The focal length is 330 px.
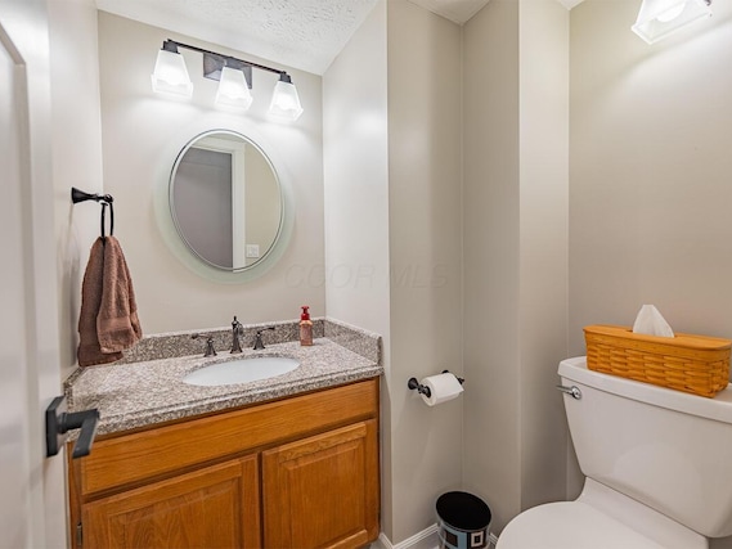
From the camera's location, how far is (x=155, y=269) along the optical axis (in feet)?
4.87

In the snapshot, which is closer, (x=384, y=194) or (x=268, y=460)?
(x=268, y=460)

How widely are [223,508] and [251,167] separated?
4.64ft

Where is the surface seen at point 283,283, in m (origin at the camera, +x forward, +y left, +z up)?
(1.76, 0.43, -0.05)

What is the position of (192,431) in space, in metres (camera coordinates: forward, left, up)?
(1.02, 0.53, -0.48)

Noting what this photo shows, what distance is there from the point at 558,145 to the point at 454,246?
584 mm

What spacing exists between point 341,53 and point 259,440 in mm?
1735

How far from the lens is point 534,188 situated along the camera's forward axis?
1305 millimetres

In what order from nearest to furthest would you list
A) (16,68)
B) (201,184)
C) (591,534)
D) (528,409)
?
(16,68) → (591,534) → (528,409) → (201,184)

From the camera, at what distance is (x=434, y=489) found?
1.46 metres

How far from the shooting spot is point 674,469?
3.13 feet

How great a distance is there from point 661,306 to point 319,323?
146 centimetres

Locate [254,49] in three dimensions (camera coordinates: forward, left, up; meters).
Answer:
(1.62, 0.54, 1.09)

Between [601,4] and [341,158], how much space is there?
1209 mm

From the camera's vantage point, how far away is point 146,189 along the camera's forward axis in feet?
4.80

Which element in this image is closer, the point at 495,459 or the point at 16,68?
the point at 16,68

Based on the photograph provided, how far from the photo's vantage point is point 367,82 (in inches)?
57.0

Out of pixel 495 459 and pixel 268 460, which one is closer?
pixel 268 460

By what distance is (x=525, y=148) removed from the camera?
1.27 meters

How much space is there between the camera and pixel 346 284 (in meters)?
1.66

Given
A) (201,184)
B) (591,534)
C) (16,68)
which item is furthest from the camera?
(201,184)

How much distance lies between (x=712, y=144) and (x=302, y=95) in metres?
1.71

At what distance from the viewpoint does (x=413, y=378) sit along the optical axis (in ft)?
4.51
